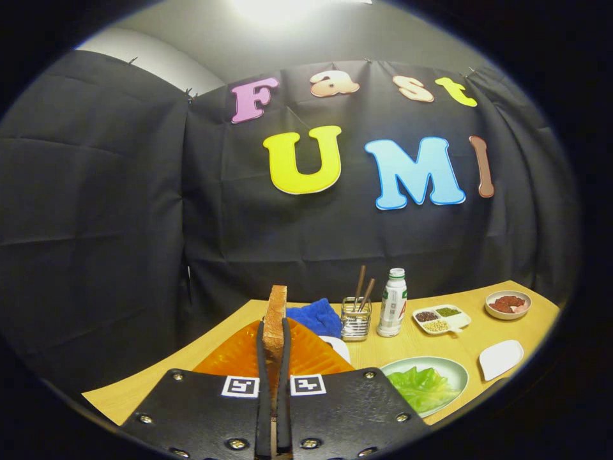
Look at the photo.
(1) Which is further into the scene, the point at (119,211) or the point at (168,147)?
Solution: point at (168,147)
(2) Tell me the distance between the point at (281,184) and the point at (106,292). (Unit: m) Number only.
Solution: 0.854
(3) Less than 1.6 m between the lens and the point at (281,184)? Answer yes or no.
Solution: Yes.
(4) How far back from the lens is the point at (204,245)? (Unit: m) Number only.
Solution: 0.880
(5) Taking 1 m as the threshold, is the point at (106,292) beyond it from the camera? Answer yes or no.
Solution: No.
